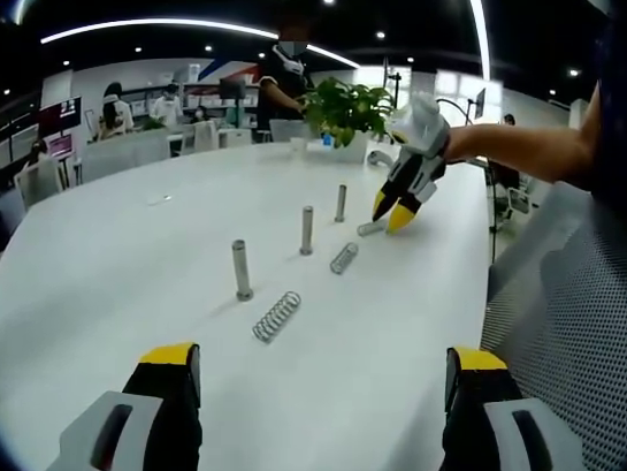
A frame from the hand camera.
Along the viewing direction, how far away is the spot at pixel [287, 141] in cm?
142.9 cm
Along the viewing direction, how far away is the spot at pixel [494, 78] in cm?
314.6 cm
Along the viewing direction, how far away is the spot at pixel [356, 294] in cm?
23.4 cm
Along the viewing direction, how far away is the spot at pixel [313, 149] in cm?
116.7 cm
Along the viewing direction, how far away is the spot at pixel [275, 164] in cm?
79.4 cm
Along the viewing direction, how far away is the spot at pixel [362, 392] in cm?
13.9 cm
